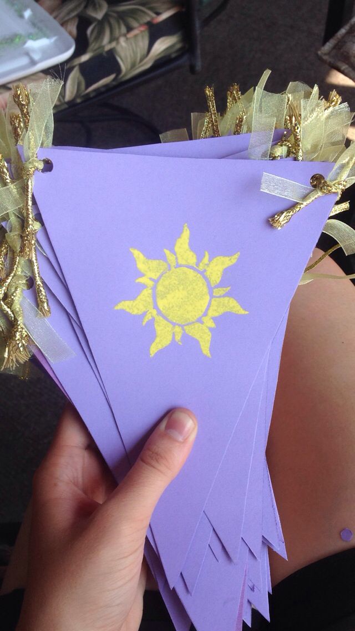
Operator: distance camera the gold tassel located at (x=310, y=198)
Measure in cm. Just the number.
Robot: 32.1
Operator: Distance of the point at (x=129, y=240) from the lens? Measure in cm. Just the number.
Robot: 32.6
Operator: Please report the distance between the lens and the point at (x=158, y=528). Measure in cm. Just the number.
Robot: 34.0
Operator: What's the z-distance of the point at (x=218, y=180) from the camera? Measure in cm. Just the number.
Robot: 32.3
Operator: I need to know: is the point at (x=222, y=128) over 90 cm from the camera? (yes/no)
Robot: no
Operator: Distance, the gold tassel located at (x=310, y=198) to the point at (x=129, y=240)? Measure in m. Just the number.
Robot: 0.088
